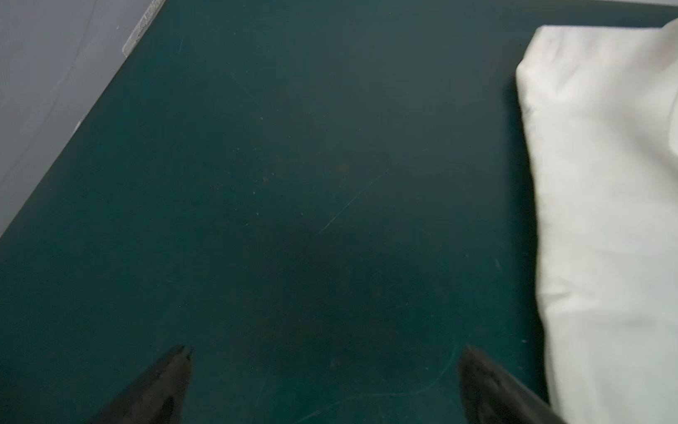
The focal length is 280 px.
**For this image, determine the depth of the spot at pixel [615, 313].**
6.7 inches

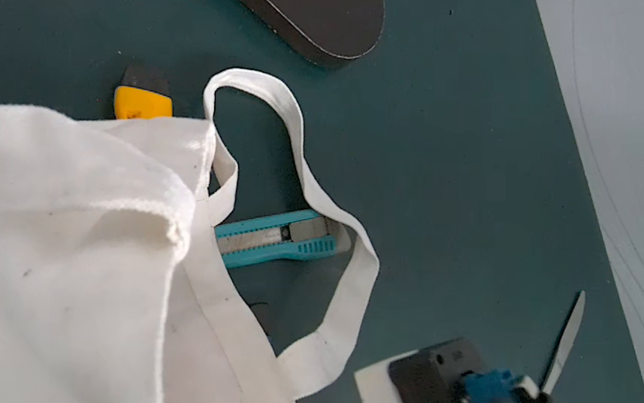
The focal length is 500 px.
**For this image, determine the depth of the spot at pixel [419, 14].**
21.4 inches

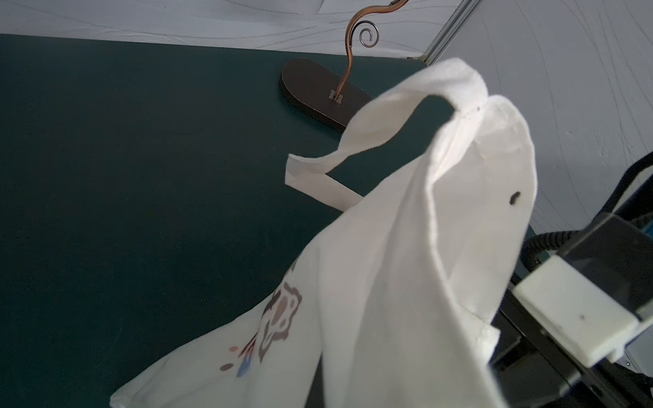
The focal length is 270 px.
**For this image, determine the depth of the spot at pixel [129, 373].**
10.4 inches

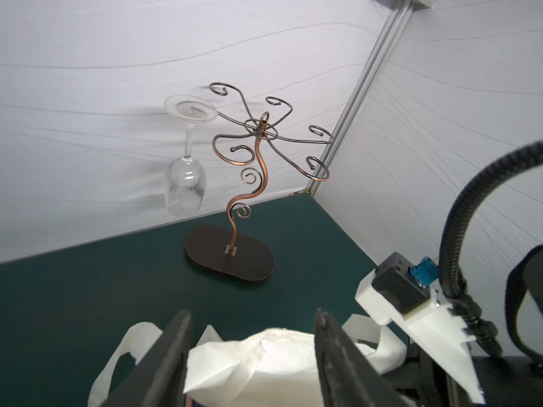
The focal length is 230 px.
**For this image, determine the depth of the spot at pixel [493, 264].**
21.5 inches

